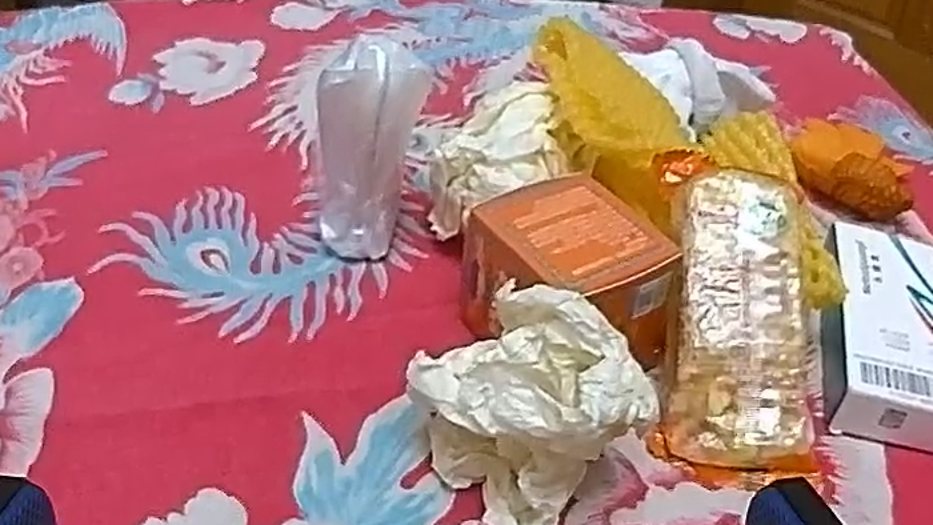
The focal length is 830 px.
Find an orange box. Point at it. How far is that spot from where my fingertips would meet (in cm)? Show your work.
Where the fingertips would meet: pixel (405, 461), depth ≈ 13.1 cm
Orange box: pixel (571, 233), depth ≈ 23.3 cm
Forward = object depth - fingertip depth = 23.3 - 13.1 = 10.2 cm
Right of the fingertips ≈ 4.7 cm
Down from the fingertips ≈ -3.9 cm
Distance = sqrt(forward^2 + right^2 + down^2) = sqrt(10.2^2 + 4.7^2 + (-3.9)^2) = 11.9 cm
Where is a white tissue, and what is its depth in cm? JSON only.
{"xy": [527, 408], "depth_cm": 18.8}
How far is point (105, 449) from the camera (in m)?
0.223
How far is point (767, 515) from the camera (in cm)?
10.2
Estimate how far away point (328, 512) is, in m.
0.210
